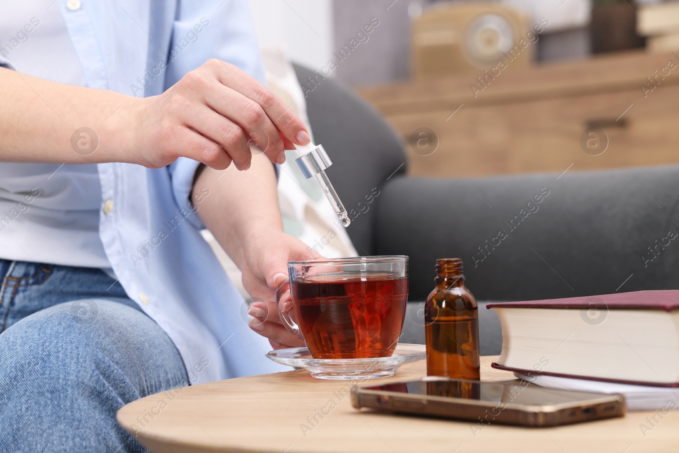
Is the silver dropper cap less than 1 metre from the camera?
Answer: yes
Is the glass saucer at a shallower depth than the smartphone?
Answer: no
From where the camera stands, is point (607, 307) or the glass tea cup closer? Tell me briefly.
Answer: That would be point (607, 307).
